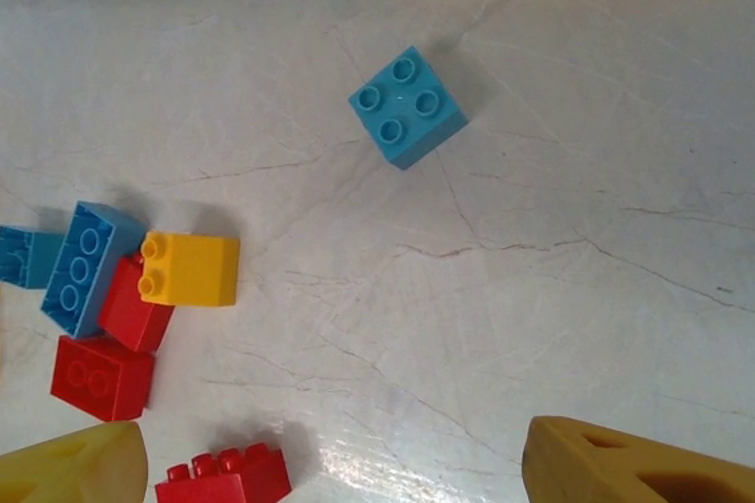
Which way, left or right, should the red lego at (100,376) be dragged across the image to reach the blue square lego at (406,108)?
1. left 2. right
2
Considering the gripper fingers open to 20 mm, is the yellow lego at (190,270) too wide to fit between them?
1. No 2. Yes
2
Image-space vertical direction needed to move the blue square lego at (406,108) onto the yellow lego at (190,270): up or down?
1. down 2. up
1
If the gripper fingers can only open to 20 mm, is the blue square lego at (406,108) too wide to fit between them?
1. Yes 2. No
1
